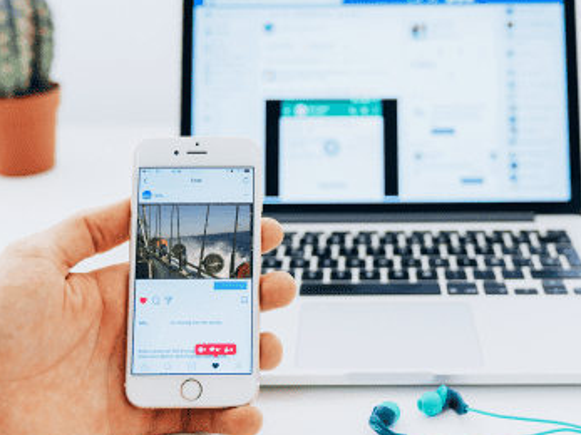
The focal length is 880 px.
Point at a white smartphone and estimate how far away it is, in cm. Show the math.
Position in the image: (193, 271)
Opposite edges: (190, 405), (200, 138)
Apparent size = √((200 − 190)² + (405 − 138)²) = 267 px
Actual size ≈ 14.6 cm
Depth = focal length × actual size / apparent size = 880 × 14.6 / 267 = 48.1 cm
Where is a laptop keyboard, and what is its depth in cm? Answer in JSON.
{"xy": [431, 265], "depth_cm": 58.6}
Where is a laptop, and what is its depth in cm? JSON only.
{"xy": [416, 168], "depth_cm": 65.2}
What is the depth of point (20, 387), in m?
0.438
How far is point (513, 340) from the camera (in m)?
0.511
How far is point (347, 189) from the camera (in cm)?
65.1
